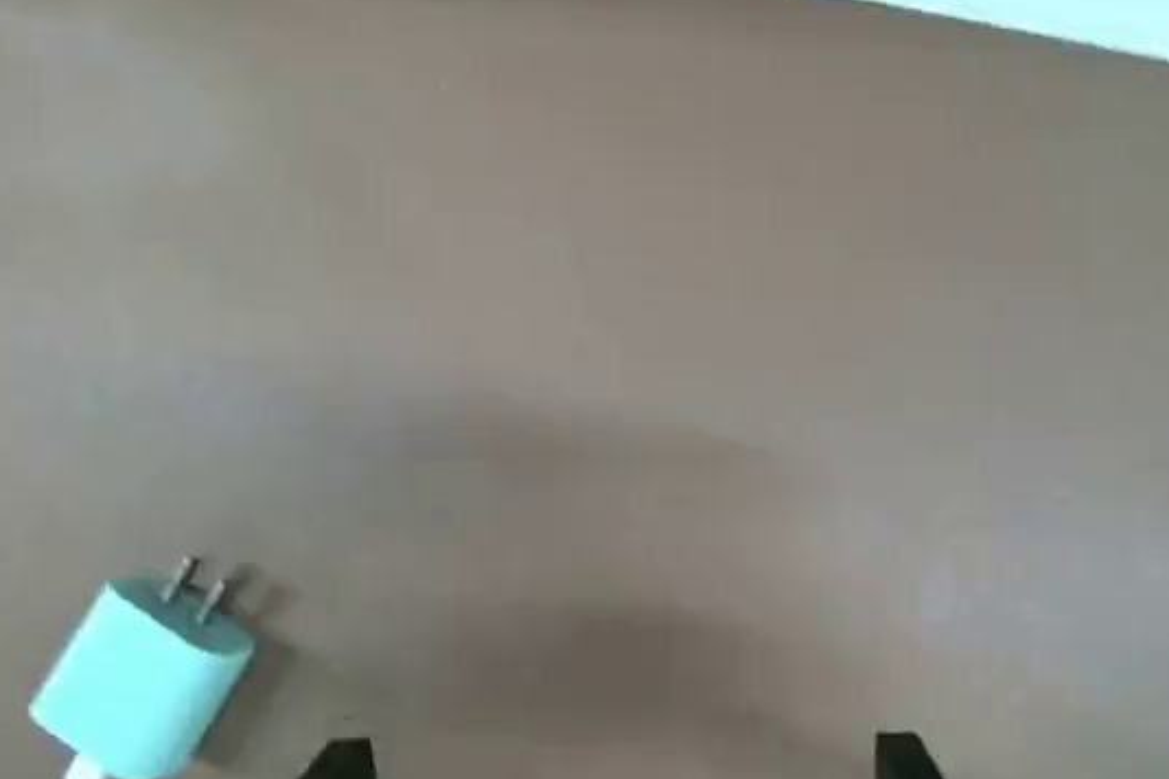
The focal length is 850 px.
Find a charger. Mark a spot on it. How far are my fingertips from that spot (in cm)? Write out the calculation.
Where the fingertips would meet: pixel (632, 740), depth: about 15.6 cm
Charger: pixel (141, 677), depth: about 23.8 cm
Forward = object depth - fingertip depth = 23.8 - 15.6 = 8.2 cm
Right of the fingertips: about -14.4 cm
Down from the fingertips: about 1.2 cm
Distance = sqrt(forward^2 + right^2 + down^2) = sqrt(8.2^2 + (-14.4)^2 + 1.2^2) = 16.6 cm
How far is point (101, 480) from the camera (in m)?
0.269
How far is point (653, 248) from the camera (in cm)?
26.0
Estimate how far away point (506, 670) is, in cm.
25.3
